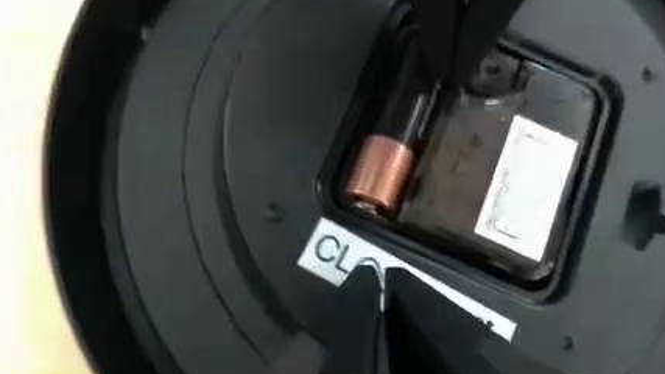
Using depth, how far is the spot at pixel [164, 275] from the spot at pixel [464, 117]?
A) 14.3 in B) 2.2 in C) 7.7 in D) 4.1 in
Answer: D
Depth of the spot at pixel [376, 17] from the viewer?
A) 4.0 in B) 1.4 in C) 2.3 in D) 6.8 in
Answer: D
how far is the spot at pixel [326, 148] from the spot at pixel [418, 111] in real life
A) 0.6 in B) 1.2 in
Answer: B
How far away does the spot at pixel [164, 275] sit from the point where this was shot?
A) 9.7 in B) 5.9 in
Answer: B
Checking: how far is the spot at pixel [326, 148] from my camera right now?
A) 19.0 in B) 6.3 in C) 11.0 in
Answer: B
Please report the distance between the lens and the spot at pixel [259, 83].
A) 1.4 in B) 6.5 in C) 3.0 in
Answer: B
What's the camera's distance to the spot at pixel [464, 117]?
A) 2.9 in B) 6.3 in
Answer: B
Estimate the camera's range to the spot at pixel [418, 111].
A) 6.2 in B) 3.8 in
Answer: A
